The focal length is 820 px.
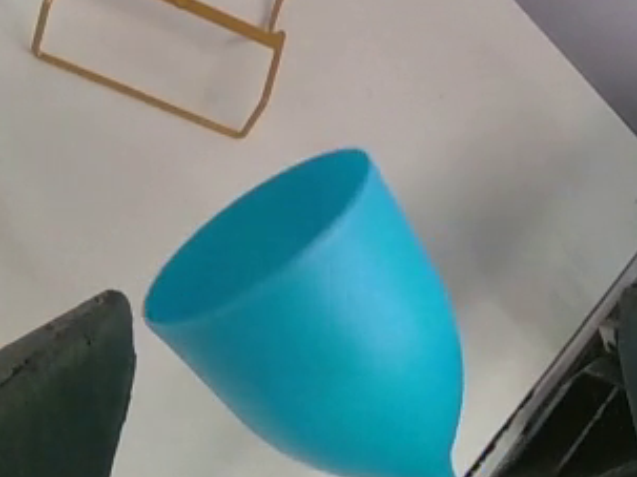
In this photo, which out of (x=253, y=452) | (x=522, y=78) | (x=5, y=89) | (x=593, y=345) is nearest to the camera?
(x=253, y=452)

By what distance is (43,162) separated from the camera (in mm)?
522

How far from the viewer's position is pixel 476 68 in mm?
731

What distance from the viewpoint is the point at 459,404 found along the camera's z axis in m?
0.27

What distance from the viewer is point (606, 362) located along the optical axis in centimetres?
33.8

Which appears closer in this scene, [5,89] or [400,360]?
[400,360]

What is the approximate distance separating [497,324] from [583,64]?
37.6cm

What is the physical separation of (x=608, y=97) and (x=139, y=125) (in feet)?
1.73

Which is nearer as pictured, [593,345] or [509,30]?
[593,345]

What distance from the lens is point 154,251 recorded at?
52.7 cm

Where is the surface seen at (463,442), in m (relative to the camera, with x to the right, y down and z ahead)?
(0.100, 0.139, 0.559)

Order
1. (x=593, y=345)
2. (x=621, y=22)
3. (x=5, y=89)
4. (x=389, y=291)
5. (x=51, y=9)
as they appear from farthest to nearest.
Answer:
(x=621, y=22) → (x=593, y=345) → (x=51, y=9) → (x=5, y=89) → (x=389, y=291)

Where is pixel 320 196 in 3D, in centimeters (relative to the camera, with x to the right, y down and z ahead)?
(0.1, -1.4, 27.4)

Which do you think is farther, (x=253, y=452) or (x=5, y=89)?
(x=5, y=89)

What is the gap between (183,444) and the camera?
1.585 ft

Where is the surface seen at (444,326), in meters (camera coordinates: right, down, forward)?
(0.041, 0.028, 0.261)

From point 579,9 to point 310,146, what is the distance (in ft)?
1.27

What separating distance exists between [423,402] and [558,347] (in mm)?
411

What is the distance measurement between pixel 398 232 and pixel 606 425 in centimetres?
13.6

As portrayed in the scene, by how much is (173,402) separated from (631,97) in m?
0.59

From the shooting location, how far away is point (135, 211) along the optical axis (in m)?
0.53

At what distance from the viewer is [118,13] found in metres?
0.59

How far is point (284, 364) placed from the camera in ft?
0.76
